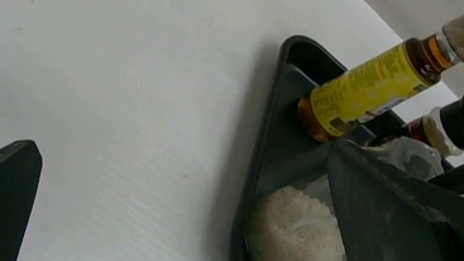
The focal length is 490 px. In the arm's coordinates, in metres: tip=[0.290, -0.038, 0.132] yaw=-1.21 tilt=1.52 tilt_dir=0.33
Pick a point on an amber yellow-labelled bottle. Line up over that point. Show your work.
Amber yellow-labelled bottle: at (398, 74)
Going straight down, the gripper lands at: (26, 253)
Error right in the image ~ 0.195 m
Error up in the image ~ 0.138 m
Image right, in the arm's axes = (cos(yaw), sin(yaw)) = (cos(-1.21), sin(-1.21)) = (0.353, -0.936)
Image up, in the arm's axes = (-sin(yaw), cos(yaw)) = (0.936, 0.353)
Move = error right * image right + error up * image up = 0.195 * (0.353, -0.936) + 0.138 * (0.936, 0.353) = (0.198, -0.134) m
New position = tip + move = (0.290, -0.038) + (0.198, -0.134) = (0.488, -0.172) m
Length of the move = sqrt(0.198**2 + (-0.134)**2) = 0.239 m
Lined up already (within 0.02 m)? 0.239 >= 0.02, so no
